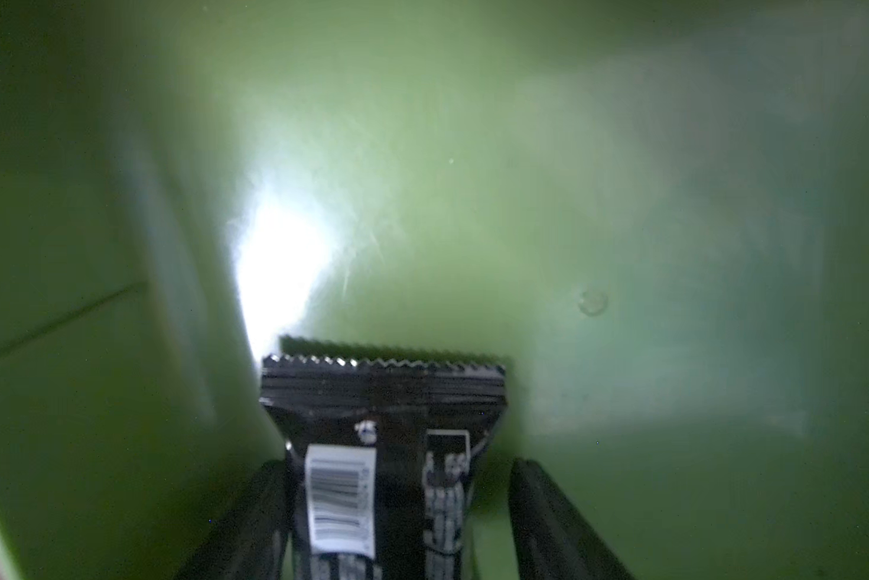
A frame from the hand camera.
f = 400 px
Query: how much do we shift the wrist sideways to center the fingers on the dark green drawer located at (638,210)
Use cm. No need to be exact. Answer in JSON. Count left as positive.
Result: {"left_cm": -5}
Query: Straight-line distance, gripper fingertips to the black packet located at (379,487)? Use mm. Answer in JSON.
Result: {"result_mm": 15}
